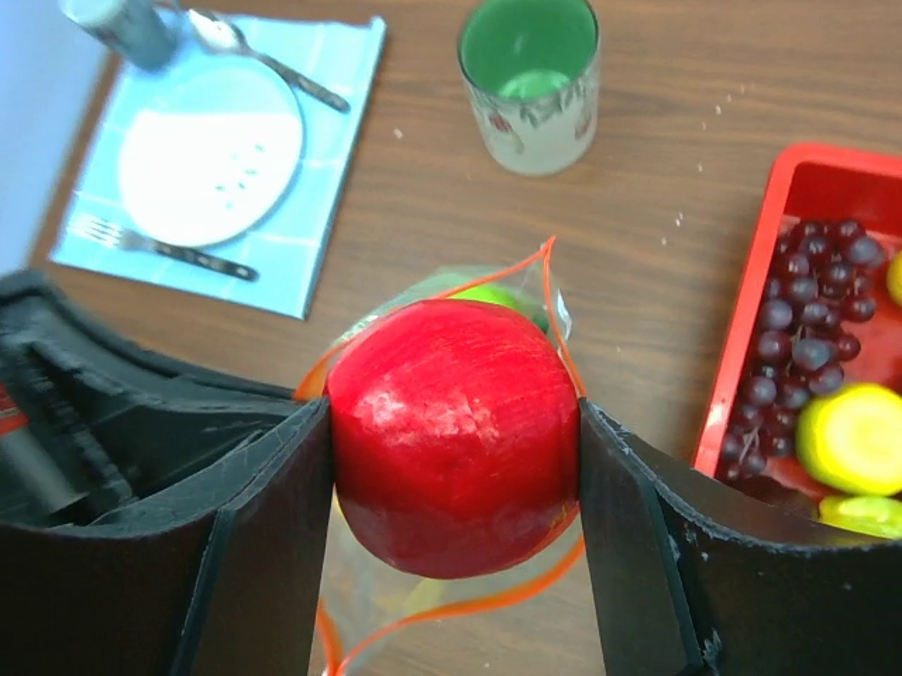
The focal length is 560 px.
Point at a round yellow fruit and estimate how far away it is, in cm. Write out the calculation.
Position in the image: (850, 428)
Opposite edges: (849, 385), (849, 492)
Span in pixels = 492 - 385 = 107 px
True span: about 6.9 cm
Depth = focal length * true span / span in pixels = 560 * 6.9 / 107 = 36.1 cm
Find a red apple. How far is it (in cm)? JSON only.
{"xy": [453, 395], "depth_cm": 12.5}
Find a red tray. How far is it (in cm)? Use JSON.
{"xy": [819, 182], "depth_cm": 38.1}
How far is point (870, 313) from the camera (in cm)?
36.9
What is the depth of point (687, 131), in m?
0.47
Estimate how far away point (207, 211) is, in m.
0.55
